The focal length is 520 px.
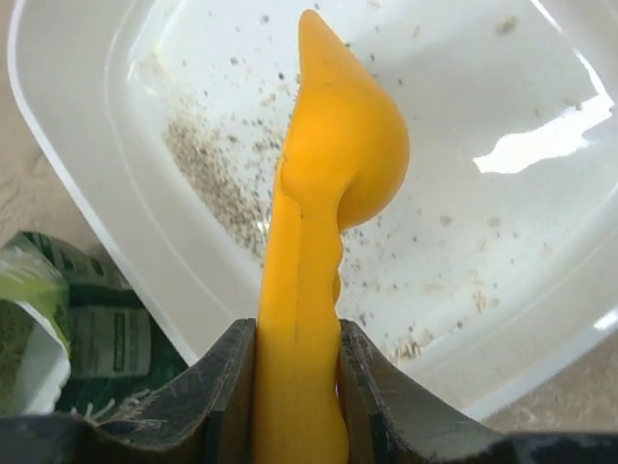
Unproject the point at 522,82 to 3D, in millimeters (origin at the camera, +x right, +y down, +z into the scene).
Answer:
(112, -78, 277)

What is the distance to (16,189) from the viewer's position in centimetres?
45.7

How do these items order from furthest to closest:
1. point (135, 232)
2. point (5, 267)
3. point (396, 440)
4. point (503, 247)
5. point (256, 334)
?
1. point (135, 232)
2. point (503, 247)
3. point (5, 267)
4. point (256, 334)
5. point (396, 440)

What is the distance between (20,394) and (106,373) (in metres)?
0.05

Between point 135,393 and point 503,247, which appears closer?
point 503,247

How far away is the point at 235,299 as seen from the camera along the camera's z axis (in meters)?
0.33

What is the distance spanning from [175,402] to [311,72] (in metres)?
0.14

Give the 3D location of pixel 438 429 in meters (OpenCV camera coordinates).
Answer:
(0.019, 0.029, 0.073)

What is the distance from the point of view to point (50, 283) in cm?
26.5

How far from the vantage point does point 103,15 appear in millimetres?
364

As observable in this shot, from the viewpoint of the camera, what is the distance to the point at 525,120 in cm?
27.7

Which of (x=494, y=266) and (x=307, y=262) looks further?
(x=494, y=266)

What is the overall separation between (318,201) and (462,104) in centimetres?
16.4

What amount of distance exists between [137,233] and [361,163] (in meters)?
0.19

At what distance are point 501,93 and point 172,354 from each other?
0.27m

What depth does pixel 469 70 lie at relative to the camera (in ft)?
0.95

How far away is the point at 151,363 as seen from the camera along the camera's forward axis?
0.34 meters

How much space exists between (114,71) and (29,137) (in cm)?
12.4

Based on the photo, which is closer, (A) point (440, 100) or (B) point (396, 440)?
(B) point (396, 440)

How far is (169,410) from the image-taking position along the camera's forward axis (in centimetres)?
8.2

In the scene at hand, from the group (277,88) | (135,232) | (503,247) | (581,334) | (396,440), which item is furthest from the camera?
(277,88)

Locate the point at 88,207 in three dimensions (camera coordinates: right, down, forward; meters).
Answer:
(-0.131, -0.015, 0.307)

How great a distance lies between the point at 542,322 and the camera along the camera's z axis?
0.799 feet
